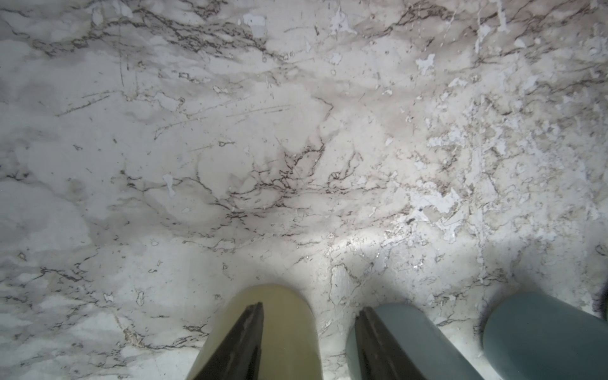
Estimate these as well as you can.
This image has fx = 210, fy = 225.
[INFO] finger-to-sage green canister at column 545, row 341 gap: 6.4 inches
